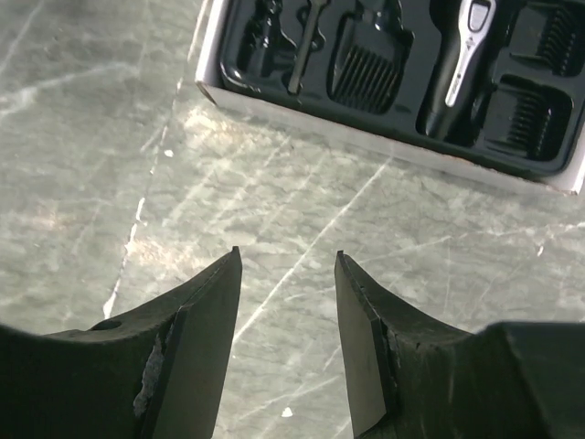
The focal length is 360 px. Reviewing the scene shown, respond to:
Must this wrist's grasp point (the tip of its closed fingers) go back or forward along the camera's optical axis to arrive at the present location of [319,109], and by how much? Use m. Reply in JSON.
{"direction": "forward", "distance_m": 0.092}

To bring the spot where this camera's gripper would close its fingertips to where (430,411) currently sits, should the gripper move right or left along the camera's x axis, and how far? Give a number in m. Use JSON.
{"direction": "right", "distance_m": 0.024}

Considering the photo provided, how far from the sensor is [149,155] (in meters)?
0.293

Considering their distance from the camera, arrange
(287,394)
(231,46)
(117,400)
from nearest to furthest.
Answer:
(117,400), (231,46), (287,394)

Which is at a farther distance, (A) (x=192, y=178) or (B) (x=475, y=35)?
(A) (x=192, y=178)

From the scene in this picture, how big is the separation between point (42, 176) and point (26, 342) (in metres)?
0.312

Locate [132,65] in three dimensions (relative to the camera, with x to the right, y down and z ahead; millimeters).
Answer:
(-135, -123, 287)

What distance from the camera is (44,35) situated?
0.283 metres

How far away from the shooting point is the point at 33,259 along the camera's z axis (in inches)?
11.63

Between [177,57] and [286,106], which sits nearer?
[286,106]

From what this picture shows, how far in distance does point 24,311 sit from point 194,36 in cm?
26.8

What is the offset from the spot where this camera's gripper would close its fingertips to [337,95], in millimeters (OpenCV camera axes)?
(32, -102, 97)

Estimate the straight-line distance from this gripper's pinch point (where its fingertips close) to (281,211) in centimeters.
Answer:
15.3

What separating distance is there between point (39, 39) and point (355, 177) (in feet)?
0.905

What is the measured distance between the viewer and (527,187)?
25.4 centimetres

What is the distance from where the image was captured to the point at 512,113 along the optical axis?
0.840ft

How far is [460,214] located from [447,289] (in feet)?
0.216

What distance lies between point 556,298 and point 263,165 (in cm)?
28.3

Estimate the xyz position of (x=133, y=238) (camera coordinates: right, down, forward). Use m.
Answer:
(-0.138, 0.017, 0.297)

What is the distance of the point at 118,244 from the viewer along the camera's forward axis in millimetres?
297

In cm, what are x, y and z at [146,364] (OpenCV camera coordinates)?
(-2.6, 2.5, 6.2)

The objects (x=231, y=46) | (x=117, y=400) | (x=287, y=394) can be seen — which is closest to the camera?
(x=117, y=400)

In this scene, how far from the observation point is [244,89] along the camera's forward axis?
0.779ft

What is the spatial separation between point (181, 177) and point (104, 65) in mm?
108

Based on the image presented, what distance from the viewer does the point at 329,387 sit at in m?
0.313

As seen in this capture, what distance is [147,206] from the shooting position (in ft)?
0.971

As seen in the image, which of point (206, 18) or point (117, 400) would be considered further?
point (206, 18)
